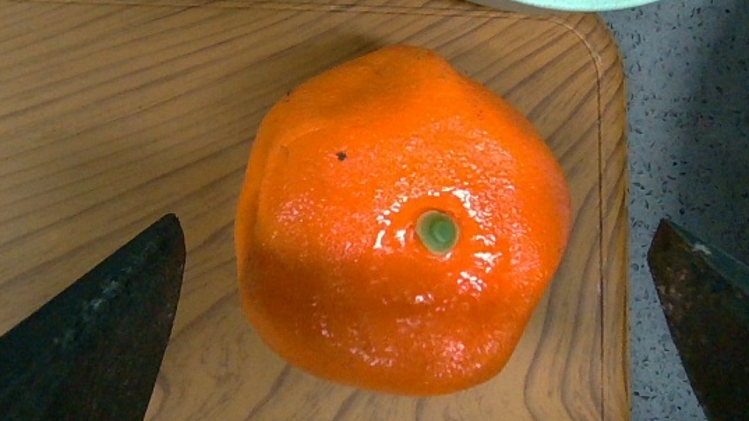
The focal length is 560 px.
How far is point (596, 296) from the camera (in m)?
0.16
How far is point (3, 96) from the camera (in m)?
0.14
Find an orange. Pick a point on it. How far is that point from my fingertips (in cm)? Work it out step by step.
Where the fingertips would meet: at (416, 237), depth ~ 10.2 cm
Orange: at (403, 219), depth ~ 9.8 cm
Forward = object depth - fingertip depth = 9.8 - 10.2 = -0.4 cm
Right of the fingertips ~ -0.3 cm
Down from the fingertips ~ -0.4 cm
Total distance = sqrt(forward**2 + right**2 + down**2) = sqrt((-0.4)**2 + (-0.3)**2 + (-0.4)**2) = 0.6 cm
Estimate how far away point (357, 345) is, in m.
0.10
